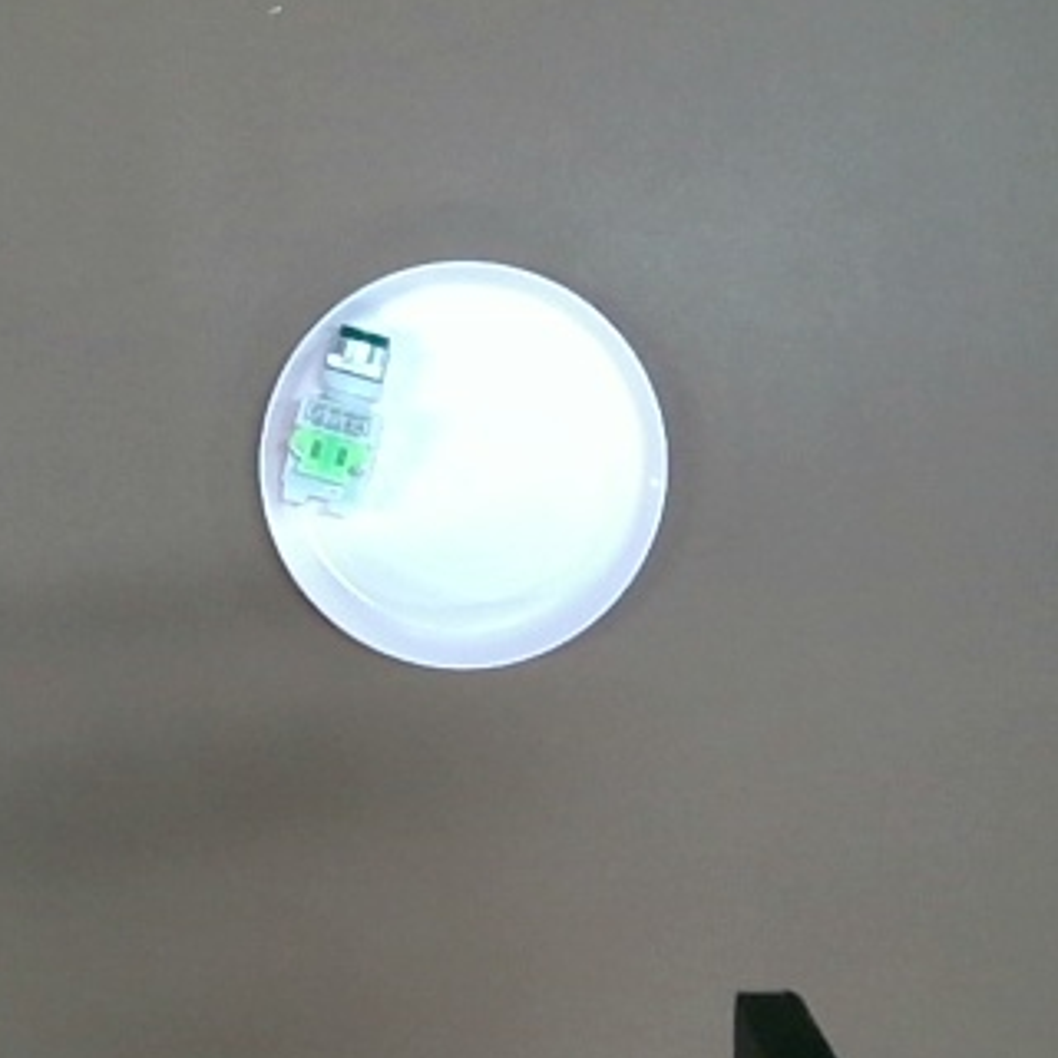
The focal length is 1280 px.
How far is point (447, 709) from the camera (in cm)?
61.0
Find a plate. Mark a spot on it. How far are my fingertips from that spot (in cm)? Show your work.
Where the fingertips would meet: pixel (360, 1019), depth ≈ 16.4 cm
Plate: pixel (497, 530), depth ≈ 59.7 cm
Ahead = object depth − fingertip depth = 59.7 − 16.4 = 43.3 cm
Right of the fingertips ≈ 3.5 cm
Down from the fingertips ≈ -7.1 cm
Total distance = √(ahead² + right² + down²) = √(43.3² + 3.5² + (-7.1)²) = 44.0 cm
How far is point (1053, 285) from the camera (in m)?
0.579
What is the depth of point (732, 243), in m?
0.580
